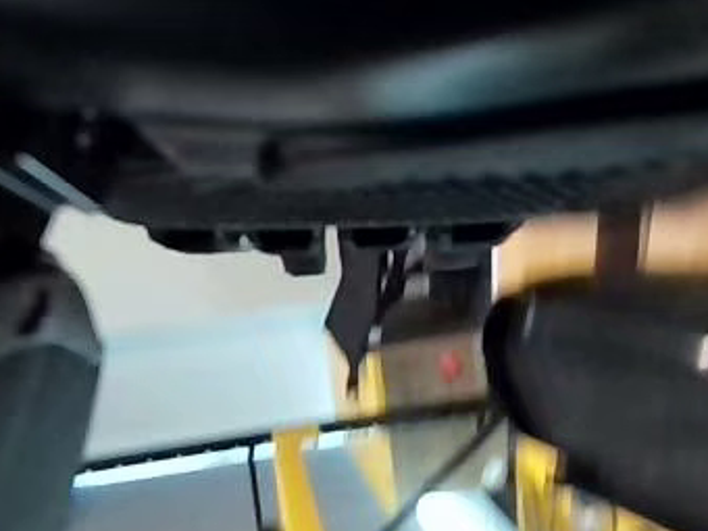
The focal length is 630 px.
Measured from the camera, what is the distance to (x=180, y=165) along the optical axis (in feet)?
0.25

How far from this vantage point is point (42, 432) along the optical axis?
77 millimetres

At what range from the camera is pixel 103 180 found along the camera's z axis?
7.6cm

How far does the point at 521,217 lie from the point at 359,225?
0.03 metres

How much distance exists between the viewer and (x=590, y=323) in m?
0.45

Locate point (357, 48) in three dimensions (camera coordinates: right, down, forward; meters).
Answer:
(0.000, -0.019, 0.060)

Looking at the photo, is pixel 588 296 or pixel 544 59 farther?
pixel 588 296

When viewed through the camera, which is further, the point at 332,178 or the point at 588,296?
the point at 588,296

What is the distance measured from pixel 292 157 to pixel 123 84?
2.2 cm

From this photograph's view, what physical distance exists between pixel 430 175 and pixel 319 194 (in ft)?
0.05

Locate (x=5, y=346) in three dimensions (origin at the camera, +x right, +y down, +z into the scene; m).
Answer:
(-0.039, 0.009, 0.067)

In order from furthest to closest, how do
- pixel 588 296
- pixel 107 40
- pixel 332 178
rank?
pixel 588 296 → pixel 332 178 → pixel 107 40

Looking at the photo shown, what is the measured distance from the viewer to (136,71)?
2.33 inches

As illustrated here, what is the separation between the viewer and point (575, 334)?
46.0 cm

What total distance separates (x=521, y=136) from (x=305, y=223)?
40 mm

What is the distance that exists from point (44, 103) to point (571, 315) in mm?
446

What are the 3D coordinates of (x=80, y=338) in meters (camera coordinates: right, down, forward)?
(-0.038, 0.010, 0.084)

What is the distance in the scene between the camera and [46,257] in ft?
0.25

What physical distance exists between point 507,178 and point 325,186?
2.2cm

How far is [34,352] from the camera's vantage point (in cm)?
7.2

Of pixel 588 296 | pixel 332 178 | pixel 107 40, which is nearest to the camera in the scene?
pixel 107 40

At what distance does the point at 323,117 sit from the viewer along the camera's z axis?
67 mm

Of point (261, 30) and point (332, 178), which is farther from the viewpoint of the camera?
point (332, 178)
